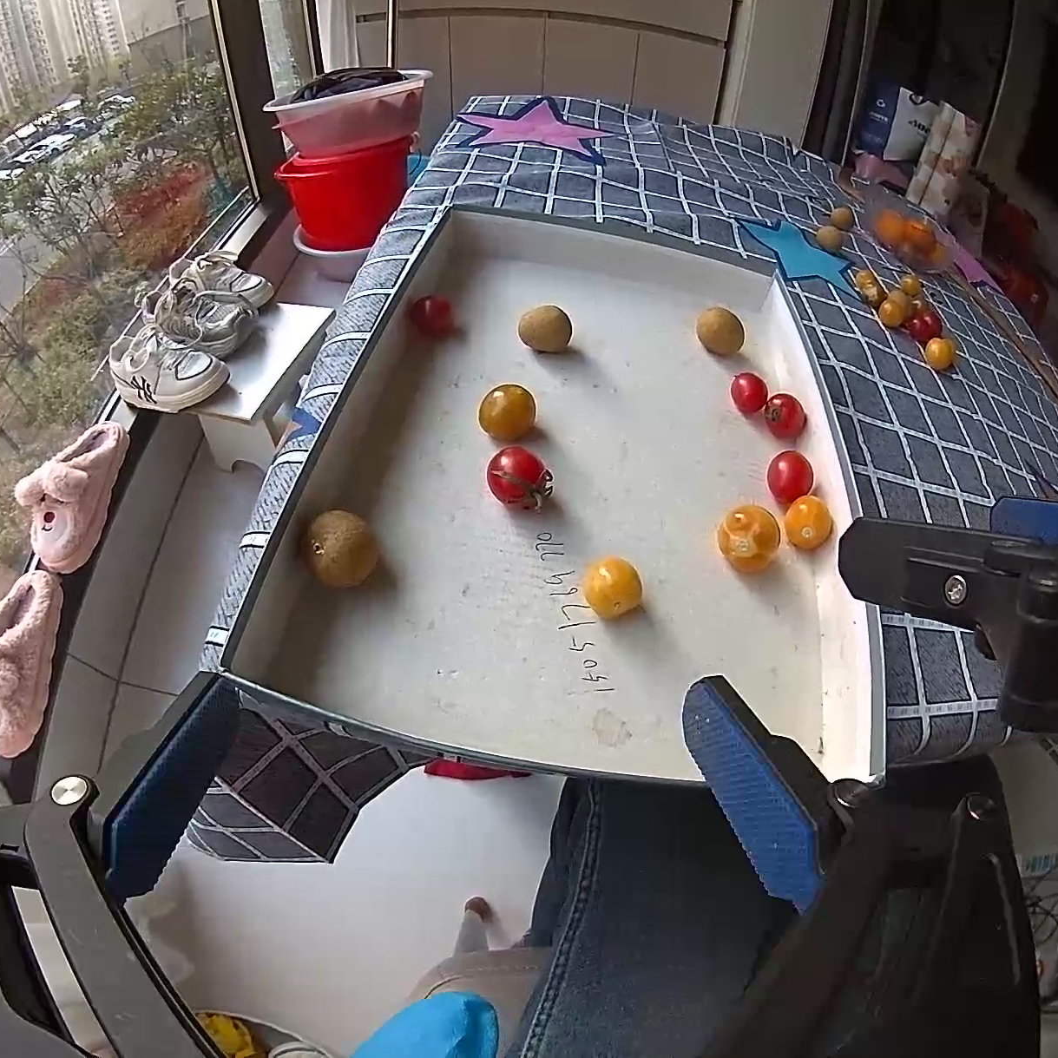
[request] Check whether the width of the brown round fruit located at (344,550) is under 0.04 m. Return a boolean.
[reply] True
[request] How far is the shallow white rectangular tray located at (463,648) from me, looking through this camera? Round it.
[reply] 0.18 m
[request] The brown round fruit located at (344,550) and the red cherry tomato located at (748,390): which one is nearer to the camera?
[reply] The brown round fruit
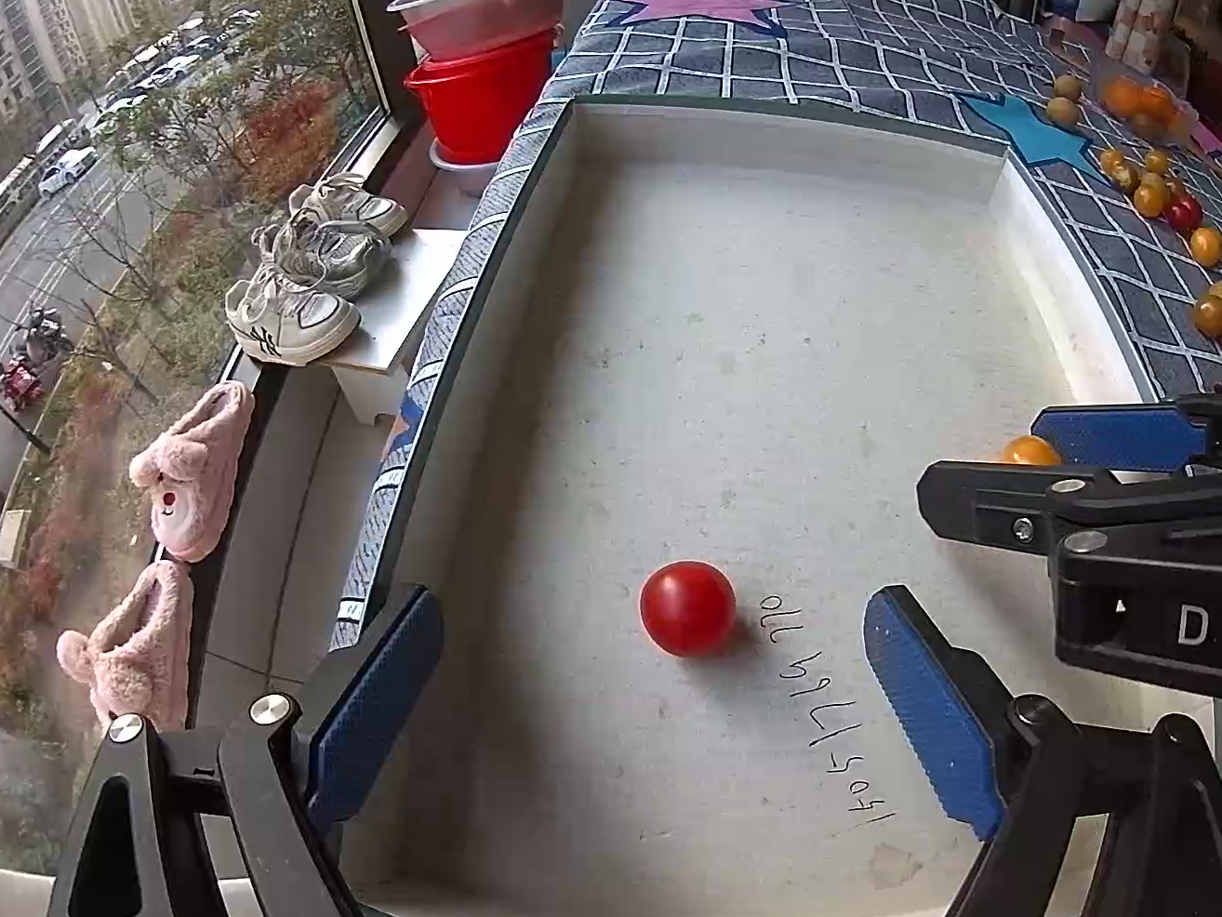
[request] Check whether the width of the red cherry tomato located at (684,600) is under 0.009 m. Return a boolean.
[reply] False
[request] How far is the white tray located at (721,348) from me, looking through this camera? Round it.
[reply] 0.18 m
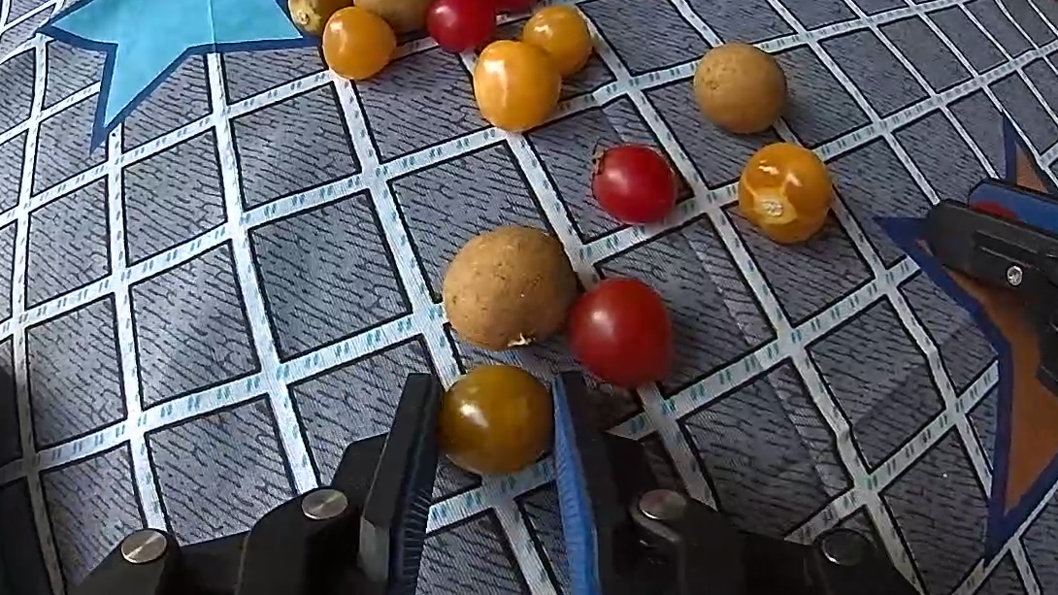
[request] Check whether the width of the red tomato located at (621,328) is under 0.05 m. Return a boolean.
[reply] True
[request] How far is the red tomato located at (621,328) from me, looking through this camera? Round it.
[reply] 0.12 m
